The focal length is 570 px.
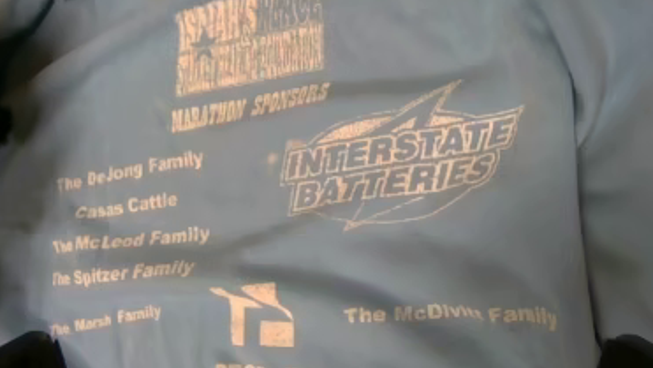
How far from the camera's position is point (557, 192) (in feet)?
0.750

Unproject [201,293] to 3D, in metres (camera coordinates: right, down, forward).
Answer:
(-0.061, 0.053, 0.284)

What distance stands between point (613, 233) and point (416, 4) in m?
0.131

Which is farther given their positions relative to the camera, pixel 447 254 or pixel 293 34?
pixel 293 34

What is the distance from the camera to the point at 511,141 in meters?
0.237

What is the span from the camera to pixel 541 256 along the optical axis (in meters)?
0.228

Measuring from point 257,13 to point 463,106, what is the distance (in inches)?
4.73

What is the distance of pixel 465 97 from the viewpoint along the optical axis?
246mm

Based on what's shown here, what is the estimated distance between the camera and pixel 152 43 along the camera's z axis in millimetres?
318

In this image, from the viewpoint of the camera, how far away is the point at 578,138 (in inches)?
9.07

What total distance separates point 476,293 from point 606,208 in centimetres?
6.2

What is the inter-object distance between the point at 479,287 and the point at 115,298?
0.617ft

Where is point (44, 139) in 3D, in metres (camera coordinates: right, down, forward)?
(-0.170, -0.027, 0.344)

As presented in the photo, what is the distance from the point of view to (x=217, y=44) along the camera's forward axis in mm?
302

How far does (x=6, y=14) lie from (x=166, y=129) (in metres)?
0.144

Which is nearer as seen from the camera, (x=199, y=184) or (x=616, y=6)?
(x=616, y=6)

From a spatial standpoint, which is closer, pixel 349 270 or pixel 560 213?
pixel 560 213

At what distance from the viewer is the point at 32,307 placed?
1.083ft

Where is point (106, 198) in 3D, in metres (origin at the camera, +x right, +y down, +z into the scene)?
(-0.125, 0.008, 0.324)

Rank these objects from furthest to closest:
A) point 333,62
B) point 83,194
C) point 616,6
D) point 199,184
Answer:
point 83,194 → point 199,184 → point 333,62 → point 616,6

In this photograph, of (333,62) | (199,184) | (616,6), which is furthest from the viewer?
(199,184)

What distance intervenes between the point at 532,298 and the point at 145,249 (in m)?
0.195

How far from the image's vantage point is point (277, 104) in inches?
11.23
